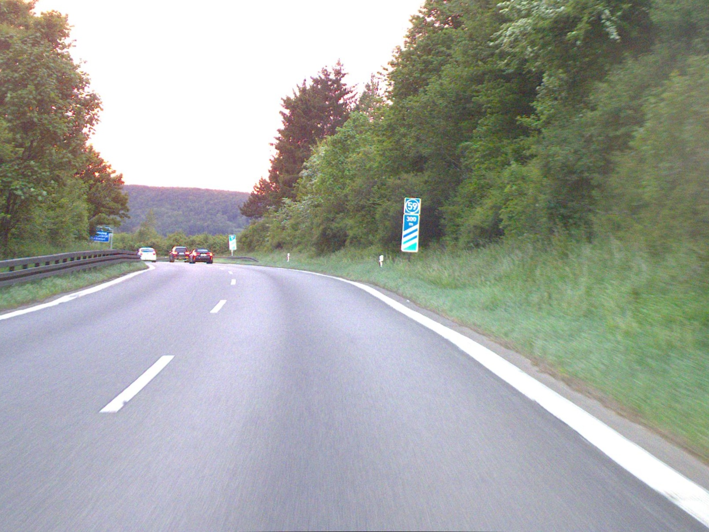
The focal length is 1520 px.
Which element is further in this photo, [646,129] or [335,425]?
[646,129]

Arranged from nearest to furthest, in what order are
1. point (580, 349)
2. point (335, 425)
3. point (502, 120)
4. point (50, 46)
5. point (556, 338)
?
point (335, 425), point (580, 349), point (556, 338), point (50, 46), point (502, 120)

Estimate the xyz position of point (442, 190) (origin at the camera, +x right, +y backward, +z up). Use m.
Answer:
(3.96, -68.77, 3.38)

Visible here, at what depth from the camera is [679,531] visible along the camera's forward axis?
312 inches

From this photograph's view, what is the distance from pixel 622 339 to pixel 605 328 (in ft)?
10.3

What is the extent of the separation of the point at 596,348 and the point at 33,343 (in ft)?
27.5

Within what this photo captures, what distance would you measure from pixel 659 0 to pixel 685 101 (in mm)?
9694

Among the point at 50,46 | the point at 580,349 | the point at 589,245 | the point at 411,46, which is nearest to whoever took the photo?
the point at 580,349

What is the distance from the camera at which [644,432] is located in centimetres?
1208

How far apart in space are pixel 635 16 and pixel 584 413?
2730 cm

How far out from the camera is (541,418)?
501 inches

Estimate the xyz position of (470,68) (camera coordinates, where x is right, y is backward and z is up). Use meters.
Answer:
(4.98, -64.83, 8.35)

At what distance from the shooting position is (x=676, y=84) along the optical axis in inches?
1413

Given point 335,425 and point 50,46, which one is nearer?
point 335,425

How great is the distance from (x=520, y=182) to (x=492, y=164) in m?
9.34

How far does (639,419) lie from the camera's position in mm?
12790

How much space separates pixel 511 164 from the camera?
56.5 metres

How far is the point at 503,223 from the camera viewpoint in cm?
5292

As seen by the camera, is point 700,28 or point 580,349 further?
point 700,28

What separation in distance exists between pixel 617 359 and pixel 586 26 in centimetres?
2332

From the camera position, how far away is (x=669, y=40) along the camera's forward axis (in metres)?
38.7

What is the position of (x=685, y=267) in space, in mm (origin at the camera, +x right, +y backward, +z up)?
(4930, -22610, -18)

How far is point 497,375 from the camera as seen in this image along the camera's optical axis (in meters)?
16.5
